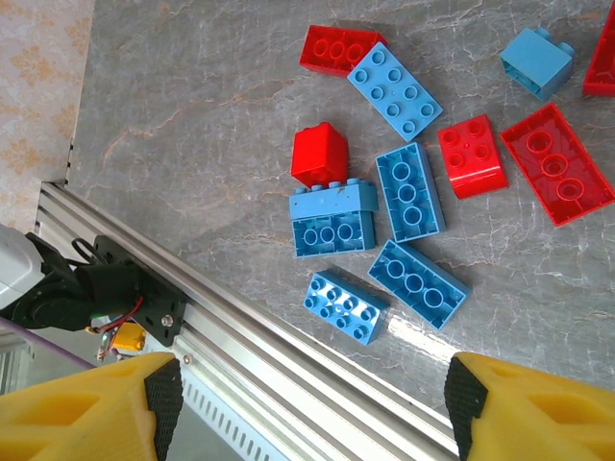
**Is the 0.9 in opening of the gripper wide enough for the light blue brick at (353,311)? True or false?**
false

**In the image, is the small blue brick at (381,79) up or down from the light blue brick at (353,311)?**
up

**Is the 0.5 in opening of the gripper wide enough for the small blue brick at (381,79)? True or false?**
false

